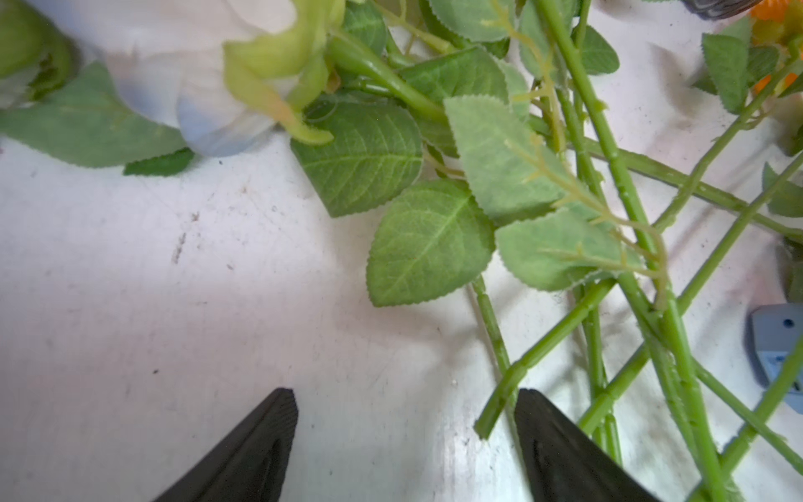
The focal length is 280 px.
**Question:** how much do we translate the arm in the plane perpendicular to the gripper's axis to target the white-blue rose at pixel (208, 108)
Report lengths in cm. Format: JSON Use signs: + is left and down.
**Answer:** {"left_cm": 5.0, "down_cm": -8.5}

**Question:** How far in front of the tool tip does the white-blue rose at pixel (208, 108) sit along the approach axis, ignoring sideways offset? Report lengths in cm. Format: JSON
**Answer:** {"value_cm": 1.6}

